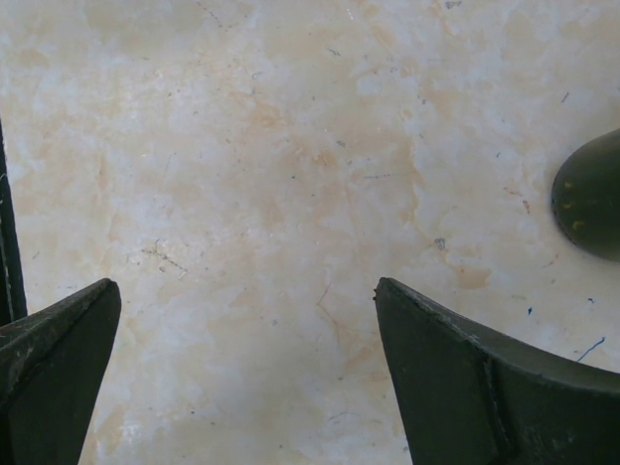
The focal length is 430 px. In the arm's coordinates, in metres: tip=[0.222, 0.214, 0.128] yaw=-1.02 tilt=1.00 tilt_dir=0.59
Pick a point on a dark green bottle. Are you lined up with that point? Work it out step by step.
Dark green bottle: at (616, 182)
Spot straight below the gripper: (261, 287)
Gap right in the picture ~ 0.169 m
Gap up in the picture ~ 0.049 m
Picture right, in the arm's axes = (cos(yaw), sin(yaw)) = (cos(-1.02), sin(-1.02)) = (0.523, -0.852)
Picture up, in the arm's axes = (-sin(yaw), cos(yaw)) = (0.852, 0.523)
Move = gap right * picture right + gap up * picture up = 0.169 * (0.523, -0.852) + 0.049 * (0.852, 0.523) = (0.130, -0.118) m
New position = tip + move = (0.222, 0.214) + (0.130, -0.118) = (0.352, 0.096) m
Length of the move = sqrt(0.130**2 + (-0.118)**2) = 0.176 m
Lined up (within 0.02 m)? 0.176 >= 0.02, so no
